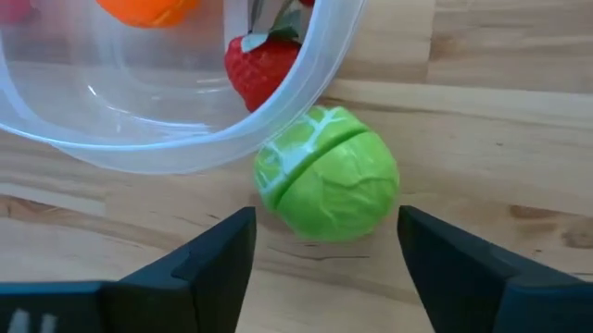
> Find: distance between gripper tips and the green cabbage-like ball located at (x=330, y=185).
1.5 centimeters.
